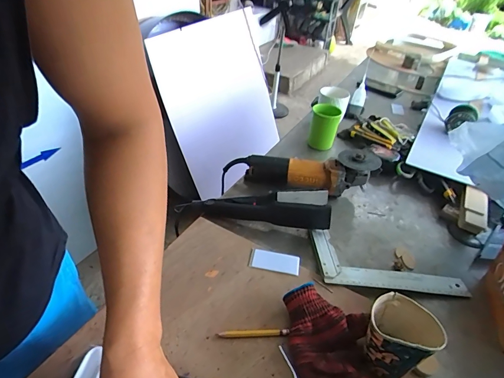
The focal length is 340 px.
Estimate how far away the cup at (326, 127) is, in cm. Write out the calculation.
Edge pixels: (328, 103), (322, 151)
Physical span parallel to the image plane ≈ 12.3 cm
Apparent span = √((328 - 322)² + (151 - 103)²) = 48 px
Distance from the camera = focal length × physical span / apparent span = 340 × 12.3 / 48 = 87.1 cm
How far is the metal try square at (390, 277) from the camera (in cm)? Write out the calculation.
Edge pixels: (310, 238), (470, 296)
Physical span parallel to the image plane ≈ 29.8 cm
Apparent span = √((470 - 310)² + (296 - 238)²) = 170 px
Distance from the camera = focal length × physical span / apparent span = 340 × 29.8 / 170 = 59.6 cm
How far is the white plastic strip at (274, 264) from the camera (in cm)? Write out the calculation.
Edge pixels: (250, 257), (299, 266)
Physical span parallel to the image plane ≈ 8.4 cm
Apparent span = √((299 - 250)² + (266 - 257)²) = 50 px
Distance from the camera = focal length × physical span / apparent span = 340 × 8.4 / 50 = 57.1 cm
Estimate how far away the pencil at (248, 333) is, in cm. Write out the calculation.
Edge pixels: (216, 334), (289, 332)
Physical span parallel to the image plane ≈ 10.0 cm
Apparent span = √((289 - 216)² + (334 - 332)²) = 73 px
Distance from the camera = focal length × physical span / apparent span = 340 × 10.0 / 73 = 46.6 cm
